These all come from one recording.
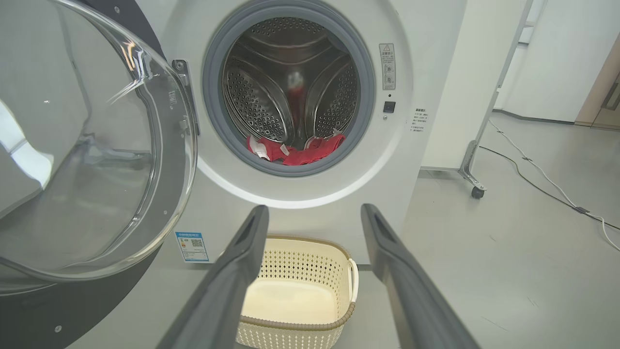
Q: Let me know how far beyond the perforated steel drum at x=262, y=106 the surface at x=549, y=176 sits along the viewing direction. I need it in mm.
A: 599 millimetres
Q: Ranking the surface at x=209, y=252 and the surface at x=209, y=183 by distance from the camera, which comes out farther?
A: The surface at x=209, y=252
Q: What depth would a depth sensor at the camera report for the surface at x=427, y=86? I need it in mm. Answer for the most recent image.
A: 430 millimetres
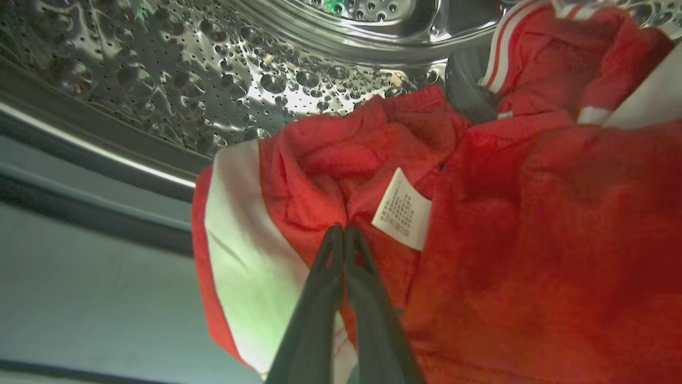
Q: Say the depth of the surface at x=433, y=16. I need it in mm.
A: 304 millimetres
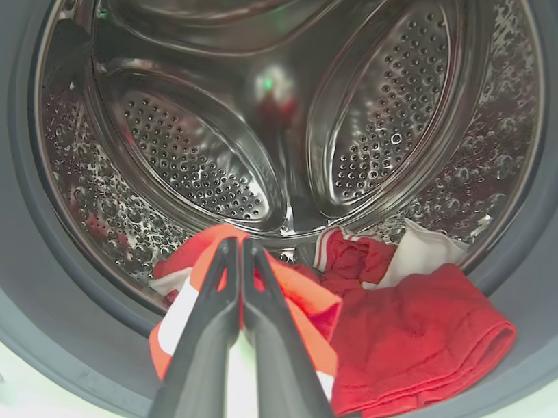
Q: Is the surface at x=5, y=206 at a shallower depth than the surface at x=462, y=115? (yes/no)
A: Yes
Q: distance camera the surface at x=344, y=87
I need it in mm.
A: 460 millimetres
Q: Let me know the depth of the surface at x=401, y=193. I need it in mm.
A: 526 millimetres
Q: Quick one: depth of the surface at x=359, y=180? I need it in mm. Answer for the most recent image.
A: 537 millimetres
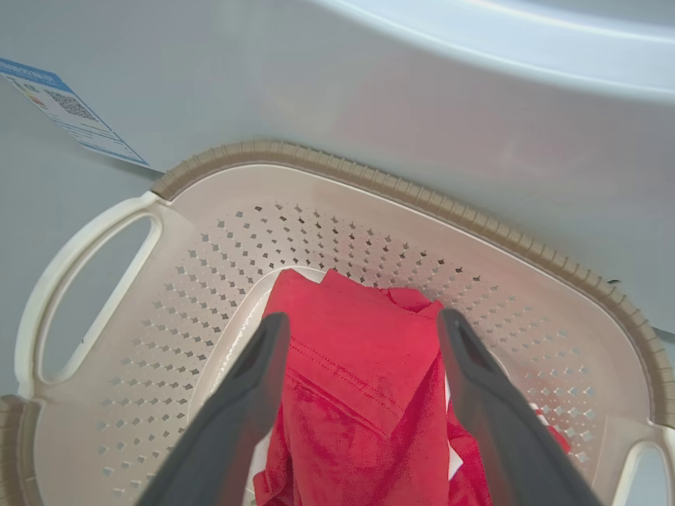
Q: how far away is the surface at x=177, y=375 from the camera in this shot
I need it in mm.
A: 251 millimetres
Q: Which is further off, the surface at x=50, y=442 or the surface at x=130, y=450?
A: The surface at x=130, y=450
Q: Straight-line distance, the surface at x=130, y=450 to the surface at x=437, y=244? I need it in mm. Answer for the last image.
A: 212 millimetres
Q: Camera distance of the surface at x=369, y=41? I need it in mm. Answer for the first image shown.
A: 406 millimetres
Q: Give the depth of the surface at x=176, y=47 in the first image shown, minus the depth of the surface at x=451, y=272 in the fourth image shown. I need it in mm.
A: 189 millimetres
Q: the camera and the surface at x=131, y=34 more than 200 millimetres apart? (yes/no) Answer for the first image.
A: Yes
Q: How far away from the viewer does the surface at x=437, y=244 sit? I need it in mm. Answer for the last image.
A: 209 millimetres
